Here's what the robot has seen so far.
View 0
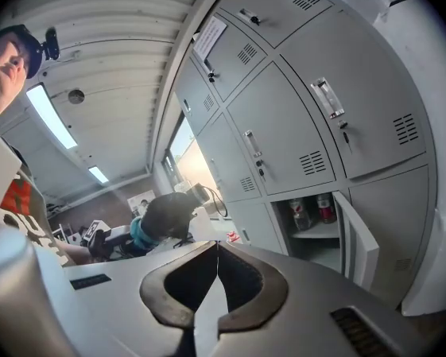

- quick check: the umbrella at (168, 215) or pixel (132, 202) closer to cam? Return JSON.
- {"value": "umbrella at (168, 215)"}
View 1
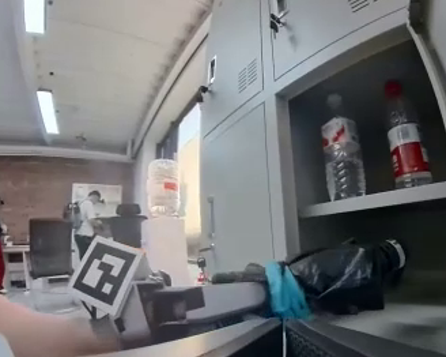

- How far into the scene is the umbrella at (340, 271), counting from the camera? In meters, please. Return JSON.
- {"value_m": 0.16}
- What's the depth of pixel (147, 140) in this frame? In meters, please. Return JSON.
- {"value_m": 4.31}
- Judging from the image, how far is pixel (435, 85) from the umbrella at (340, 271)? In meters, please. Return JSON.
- {"value_m": 0.23}
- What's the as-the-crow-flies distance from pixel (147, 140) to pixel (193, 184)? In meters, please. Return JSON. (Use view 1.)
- {"value_m": 2.04}
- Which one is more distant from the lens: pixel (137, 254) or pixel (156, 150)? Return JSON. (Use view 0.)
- {"value": "pixel (156, 150)"}
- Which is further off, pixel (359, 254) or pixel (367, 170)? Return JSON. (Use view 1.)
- {"value": "pixel (367, 170)"}
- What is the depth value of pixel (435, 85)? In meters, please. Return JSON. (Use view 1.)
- {"value_m": 0.14}
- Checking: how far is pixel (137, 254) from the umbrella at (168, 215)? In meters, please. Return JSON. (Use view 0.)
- {"value_m": 0.14}
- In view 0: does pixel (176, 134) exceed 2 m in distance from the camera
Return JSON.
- {"value": true}
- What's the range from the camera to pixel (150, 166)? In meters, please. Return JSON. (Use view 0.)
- {"value_m": 4.09}
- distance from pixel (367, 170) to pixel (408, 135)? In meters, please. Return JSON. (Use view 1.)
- {"value_m": 0.29}
